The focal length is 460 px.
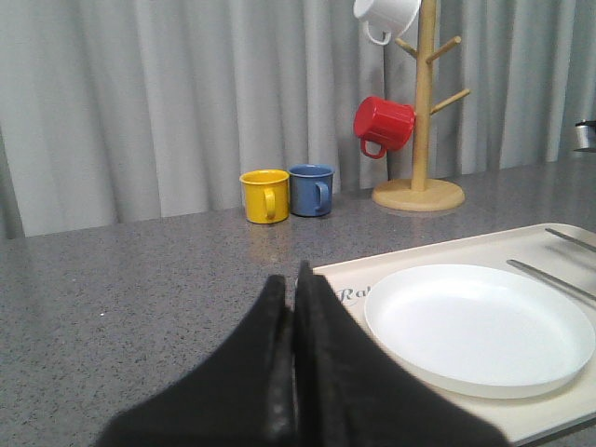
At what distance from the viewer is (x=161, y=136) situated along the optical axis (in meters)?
0.717

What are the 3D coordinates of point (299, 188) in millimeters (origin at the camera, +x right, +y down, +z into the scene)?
(1, -22, 708)

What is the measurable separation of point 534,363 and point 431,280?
13.6 cm

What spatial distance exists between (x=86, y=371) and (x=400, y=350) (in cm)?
26.6

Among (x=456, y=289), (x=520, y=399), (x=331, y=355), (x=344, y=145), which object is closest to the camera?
(x=331, y=355)

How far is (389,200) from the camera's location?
2.457 ft

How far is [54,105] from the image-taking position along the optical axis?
66.2 cm

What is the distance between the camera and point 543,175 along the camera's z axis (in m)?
0.872

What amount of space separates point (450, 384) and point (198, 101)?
562mm

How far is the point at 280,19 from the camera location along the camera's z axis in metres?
0.740

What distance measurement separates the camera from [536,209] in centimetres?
70.4

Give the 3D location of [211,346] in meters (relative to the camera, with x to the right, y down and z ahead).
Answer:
(-0.078, 0.129, 0.410)

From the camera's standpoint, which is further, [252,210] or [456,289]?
[252,210]

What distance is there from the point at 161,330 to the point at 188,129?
1.236 feet

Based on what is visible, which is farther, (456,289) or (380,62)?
(380,62)

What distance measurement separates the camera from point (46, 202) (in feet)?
2.289

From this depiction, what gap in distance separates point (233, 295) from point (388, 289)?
167 mm

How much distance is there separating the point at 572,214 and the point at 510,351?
384 mm

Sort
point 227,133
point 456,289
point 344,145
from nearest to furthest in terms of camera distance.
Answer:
point 456,289 < point 227,133 < point 344,145

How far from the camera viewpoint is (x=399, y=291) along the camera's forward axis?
18.37 inches

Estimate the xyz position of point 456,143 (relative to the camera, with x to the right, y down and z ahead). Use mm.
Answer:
(307, -115, 892)

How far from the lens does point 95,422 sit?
332mm
